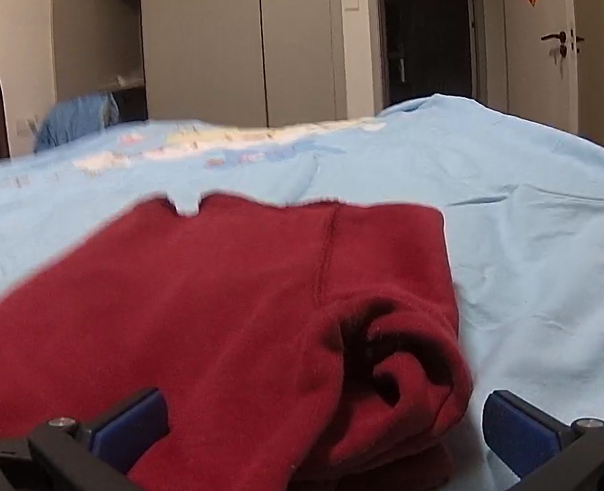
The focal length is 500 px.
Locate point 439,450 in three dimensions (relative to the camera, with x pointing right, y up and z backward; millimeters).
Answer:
(41, -62, -137)

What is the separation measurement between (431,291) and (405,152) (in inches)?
20.36

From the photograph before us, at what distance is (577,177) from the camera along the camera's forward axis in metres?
0.487

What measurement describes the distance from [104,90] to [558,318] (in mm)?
3631

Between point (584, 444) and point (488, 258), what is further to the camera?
point (488, 258)

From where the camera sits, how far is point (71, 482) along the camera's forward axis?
0.065m

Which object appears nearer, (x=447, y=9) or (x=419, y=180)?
(x=419, y=180)

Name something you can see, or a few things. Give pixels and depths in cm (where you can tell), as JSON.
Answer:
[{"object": "garment", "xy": [201, 320]}, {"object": "dark doorway", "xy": [427, 20], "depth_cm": 408.8}]

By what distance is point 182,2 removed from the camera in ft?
9.458

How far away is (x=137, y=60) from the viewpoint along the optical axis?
363.1 cm

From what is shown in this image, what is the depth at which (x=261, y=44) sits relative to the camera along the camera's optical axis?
113.38 inches

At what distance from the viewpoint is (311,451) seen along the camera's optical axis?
0.109 metres

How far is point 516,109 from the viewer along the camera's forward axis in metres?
2.665

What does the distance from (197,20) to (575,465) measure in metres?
3.276

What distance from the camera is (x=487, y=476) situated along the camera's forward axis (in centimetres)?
13.6

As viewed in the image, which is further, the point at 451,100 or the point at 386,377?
the point at 451,100

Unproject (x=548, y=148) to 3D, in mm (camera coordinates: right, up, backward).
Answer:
(359, 148, -654)

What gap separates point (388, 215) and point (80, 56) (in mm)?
3424
